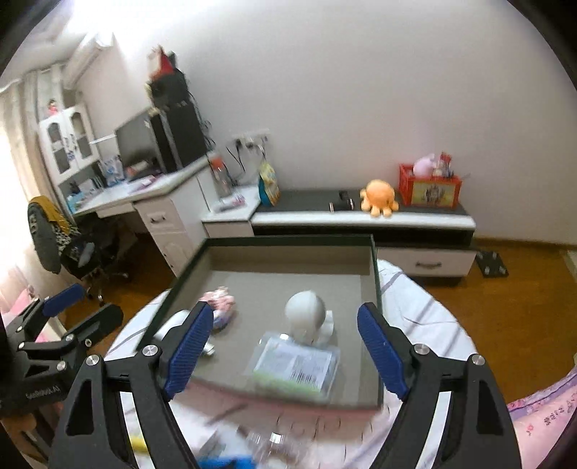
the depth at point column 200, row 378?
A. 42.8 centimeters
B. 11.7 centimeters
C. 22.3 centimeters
C. 22.3 centimeters
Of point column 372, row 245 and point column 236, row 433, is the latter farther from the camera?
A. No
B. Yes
A. No
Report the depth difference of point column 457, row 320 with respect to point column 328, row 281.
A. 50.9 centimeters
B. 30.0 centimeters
A. 50.9 centimeters
